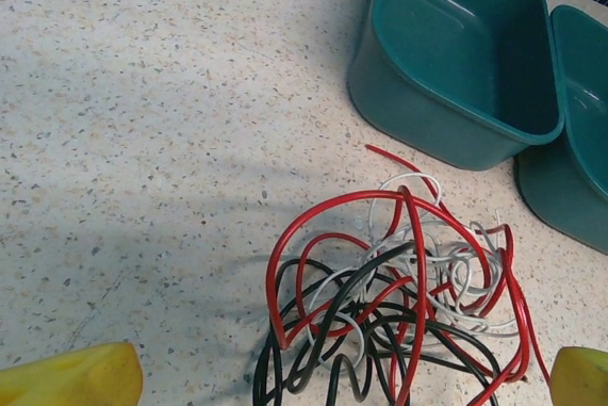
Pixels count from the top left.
The horizontal and vertical correction to target the teal tray @ <453, 72> is 10.0 cm to the right and 1.6 cm up.
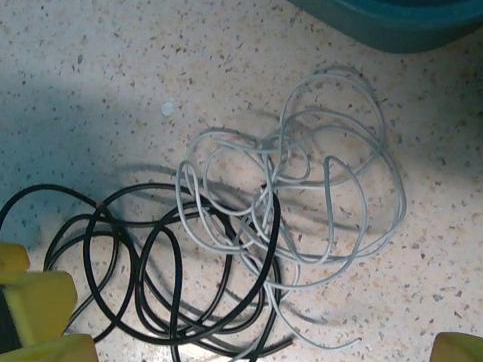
The horizontal and vertical correction to target the dark teal oblong plastic tray @ <421, 19> is 5.0 cm to the right and 7.2 cm up.
